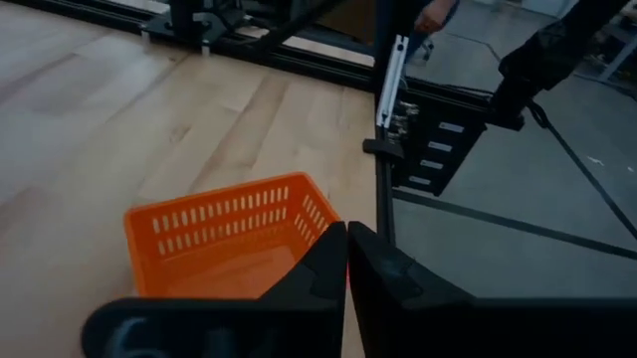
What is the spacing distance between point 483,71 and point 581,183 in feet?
5.948

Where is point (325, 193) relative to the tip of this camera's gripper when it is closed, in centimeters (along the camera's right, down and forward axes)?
(-0.4, -0.6, 27.0)

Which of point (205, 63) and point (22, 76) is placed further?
point (205, 63)

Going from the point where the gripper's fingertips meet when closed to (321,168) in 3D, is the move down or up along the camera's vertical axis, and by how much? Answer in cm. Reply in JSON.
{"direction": "up", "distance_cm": 3.7}

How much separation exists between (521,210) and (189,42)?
202.6cm

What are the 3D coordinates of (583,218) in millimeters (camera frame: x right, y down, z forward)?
(1653, 225, 2004)

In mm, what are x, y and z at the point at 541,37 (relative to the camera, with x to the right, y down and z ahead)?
(352, -232, 508)

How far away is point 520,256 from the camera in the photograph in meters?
1.635

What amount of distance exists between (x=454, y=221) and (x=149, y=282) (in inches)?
68.31

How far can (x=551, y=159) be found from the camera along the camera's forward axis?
8.189 ft

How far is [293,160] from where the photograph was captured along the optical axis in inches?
16.19

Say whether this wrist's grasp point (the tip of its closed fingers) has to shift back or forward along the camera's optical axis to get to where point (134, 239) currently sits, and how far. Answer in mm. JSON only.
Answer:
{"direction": "forward", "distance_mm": 115}

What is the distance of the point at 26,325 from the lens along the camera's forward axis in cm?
22.2

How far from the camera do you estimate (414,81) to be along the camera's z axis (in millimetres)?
626

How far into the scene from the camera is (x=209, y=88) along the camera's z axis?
49.9 centimetres

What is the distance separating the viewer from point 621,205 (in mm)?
2208

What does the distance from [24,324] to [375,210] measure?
0.318 m

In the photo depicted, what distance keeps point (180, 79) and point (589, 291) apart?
1.985 meters

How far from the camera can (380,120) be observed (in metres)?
0.526

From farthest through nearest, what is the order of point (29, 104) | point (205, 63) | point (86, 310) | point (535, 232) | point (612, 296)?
point (535, 232) > point (612, 296) > point (205, 63) > point (29, 104) > point (86, 310)

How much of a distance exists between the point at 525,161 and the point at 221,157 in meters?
2.599

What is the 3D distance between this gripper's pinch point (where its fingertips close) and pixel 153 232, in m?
0.202

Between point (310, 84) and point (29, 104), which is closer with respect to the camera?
point (29, 104)

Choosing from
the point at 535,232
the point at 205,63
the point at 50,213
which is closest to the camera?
the point at 50,213

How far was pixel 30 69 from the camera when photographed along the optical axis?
43.8 cm

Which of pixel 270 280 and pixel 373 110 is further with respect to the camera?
pixel 373 110

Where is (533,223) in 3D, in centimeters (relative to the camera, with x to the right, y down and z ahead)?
(124.4, 23.8, 186.5)
